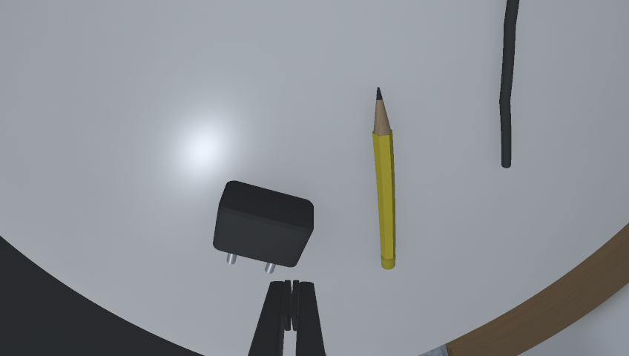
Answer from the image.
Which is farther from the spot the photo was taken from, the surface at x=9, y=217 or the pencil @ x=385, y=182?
the surface at x=9, y=217
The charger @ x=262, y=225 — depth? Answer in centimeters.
11.1 cm
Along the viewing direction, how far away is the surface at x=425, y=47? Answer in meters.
0.091 m
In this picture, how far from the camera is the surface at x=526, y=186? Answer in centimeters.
12.5 cm
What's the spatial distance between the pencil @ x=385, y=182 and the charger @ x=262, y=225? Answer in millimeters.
49 mm
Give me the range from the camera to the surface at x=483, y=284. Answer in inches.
6.8 in
